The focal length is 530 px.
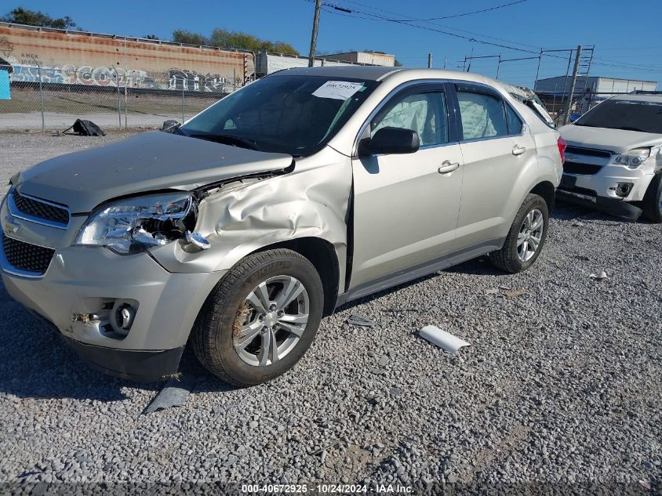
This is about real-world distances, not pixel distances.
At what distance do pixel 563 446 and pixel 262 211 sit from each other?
1997 mm

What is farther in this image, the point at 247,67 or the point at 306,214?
the point at 247,67

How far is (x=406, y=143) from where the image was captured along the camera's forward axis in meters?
3.29

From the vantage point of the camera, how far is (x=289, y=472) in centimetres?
248

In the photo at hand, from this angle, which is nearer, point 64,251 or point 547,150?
point 64,251

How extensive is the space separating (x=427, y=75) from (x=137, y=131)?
16.1 meters

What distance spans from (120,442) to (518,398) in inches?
87.4

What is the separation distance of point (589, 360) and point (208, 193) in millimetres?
2788

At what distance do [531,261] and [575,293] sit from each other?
63cm

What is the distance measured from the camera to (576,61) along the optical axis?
17.2 m

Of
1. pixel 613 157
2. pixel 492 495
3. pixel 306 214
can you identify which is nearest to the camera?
pixel 492 495

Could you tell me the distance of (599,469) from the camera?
2.58 metres

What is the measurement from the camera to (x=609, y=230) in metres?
7.26

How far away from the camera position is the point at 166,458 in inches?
99.4

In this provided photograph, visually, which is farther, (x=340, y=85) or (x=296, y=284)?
(x=340, y=85)

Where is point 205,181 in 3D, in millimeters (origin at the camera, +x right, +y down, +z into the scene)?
(-650, -346, 2743)

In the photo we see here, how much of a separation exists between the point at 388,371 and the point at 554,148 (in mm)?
3159

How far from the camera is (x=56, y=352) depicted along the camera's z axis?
3.36 m

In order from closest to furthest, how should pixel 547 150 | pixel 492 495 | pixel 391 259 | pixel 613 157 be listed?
pixel 492 495
pixel 391 259
pixel 547 150
pixel 613 157

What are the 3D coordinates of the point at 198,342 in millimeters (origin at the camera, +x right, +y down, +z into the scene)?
(-708, 501, 2809)

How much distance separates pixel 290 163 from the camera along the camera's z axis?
9.96ft

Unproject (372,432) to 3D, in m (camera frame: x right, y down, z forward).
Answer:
(0.22, 0.97, 2.78)

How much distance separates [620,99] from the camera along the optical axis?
901 centimetres
